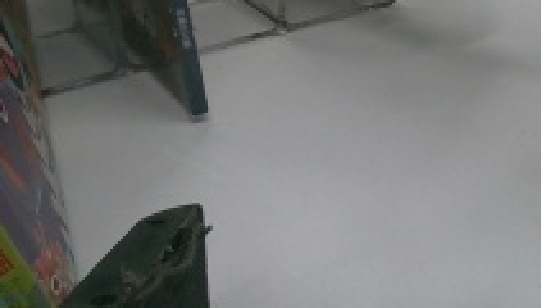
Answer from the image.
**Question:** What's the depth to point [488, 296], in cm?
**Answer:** It's 15.1 cm away.

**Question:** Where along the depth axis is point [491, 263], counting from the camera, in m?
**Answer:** Maybe 0.161 m.

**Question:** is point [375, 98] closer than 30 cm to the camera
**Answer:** yes

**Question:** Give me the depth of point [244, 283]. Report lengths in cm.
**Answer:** 15.4 cm, roughly.

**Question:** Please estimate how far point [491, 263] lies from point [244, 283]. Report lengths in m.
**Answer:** Roughly 0.075 m in a straight line.

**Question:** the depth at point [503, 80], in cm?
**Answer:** 25.1 cm.

